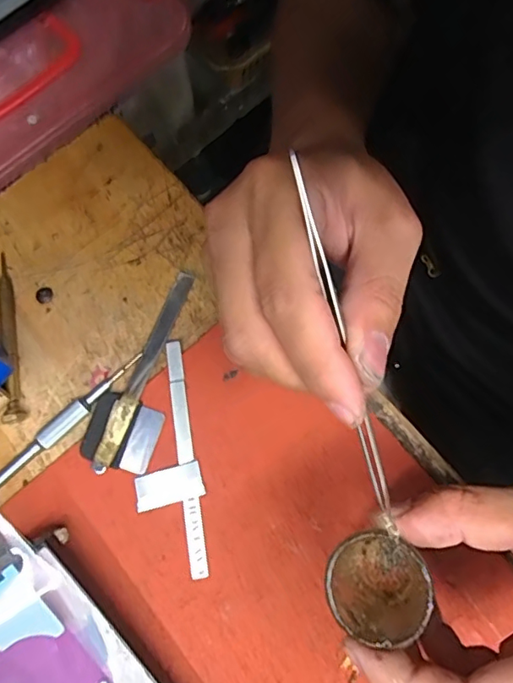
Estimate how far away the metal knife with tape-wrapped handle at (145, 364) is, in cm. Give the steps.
Opposite edges: (183, 273), (96, 473)
Real size ~ 13.1 cm
Size in the image = sqrt((183 - 96)**2 + (473 - 273)**2) = 218 px
Focal length ~ 520 px
Depth = focal length * real size / size in the image = 520 * 13.1 / 218 = 31.2 cm
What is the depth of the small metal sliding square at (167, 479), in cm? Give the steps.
Opposite edges: (167, 343), (196, 580)
Real size ~ 13.5 cm
Size in the image = sqrt((196 - 167)**2 + (580 - 343)**2) = 239 px
Depth = focal length * real size / size in the image = 520 * 13.5 / 239 = 29.4 cm
